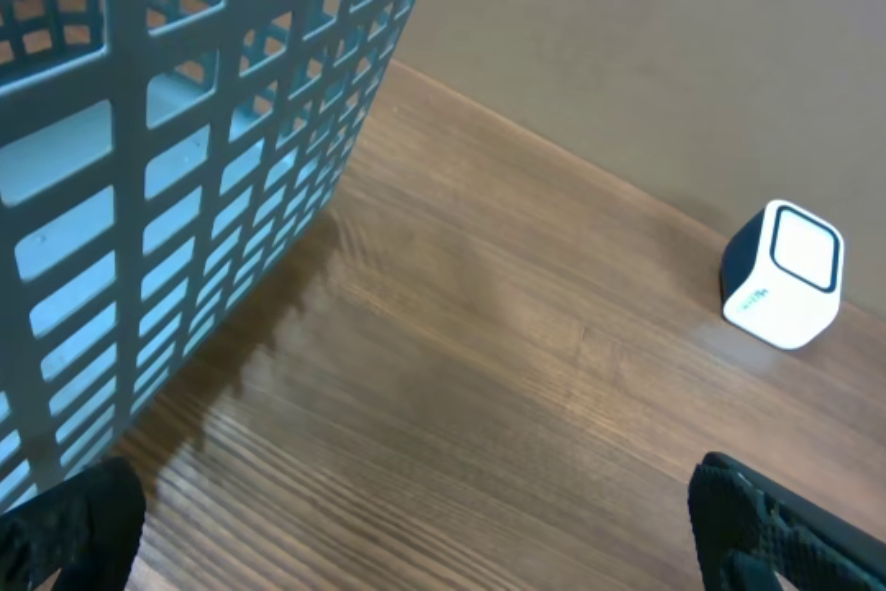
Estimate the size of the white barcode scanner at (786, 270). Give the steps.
Actual size ≈ 13.7 cm
Opposite edges: (752, 334), (816, 217)
Apparent size = sqrt((816 - 752)^2 + (334 - 217)^2) = 133 px
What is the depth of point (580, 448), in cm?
36.5
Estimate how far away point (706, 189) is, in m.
0.621
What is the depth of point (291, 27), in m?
0.159
